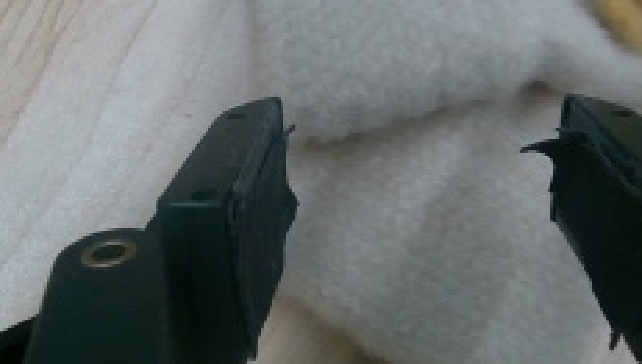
what depth is the spot at [234, 93] at
I'd say 14.5 centimetres.
what depth is the spot at [465, 237] at
I'd say 12.8 centimetres.
what depth is the spot at [446, 226] at
I'd say 12.9 centimetres.
